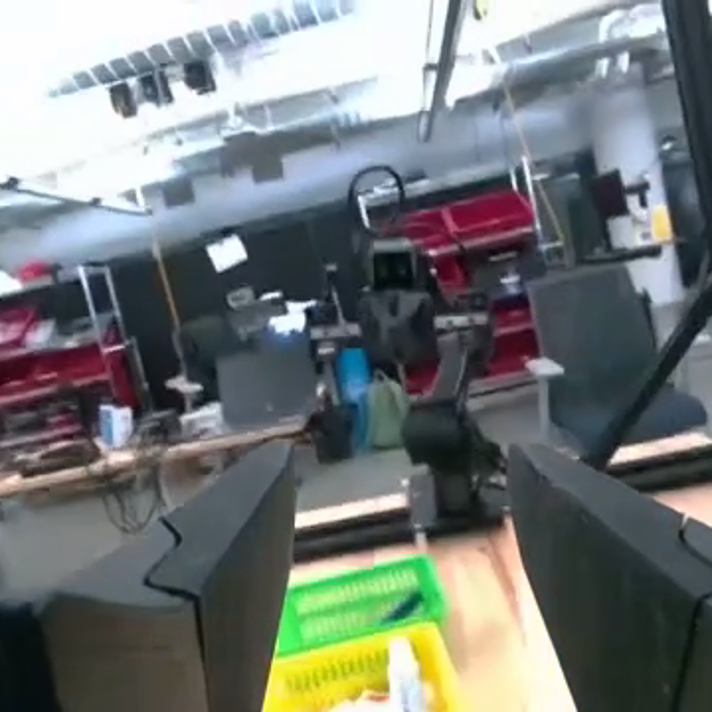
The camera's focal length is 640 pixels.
To center the gripper on the yellow bin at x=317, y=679, go left or right?
left
What advance is still needed to bring the fingertips level with the yellow bin? A rough figure will do. Don't use digits.
twenty-seven centimetres
Point the gripper at the yellow bin: going by the camera picture, up or down?
down
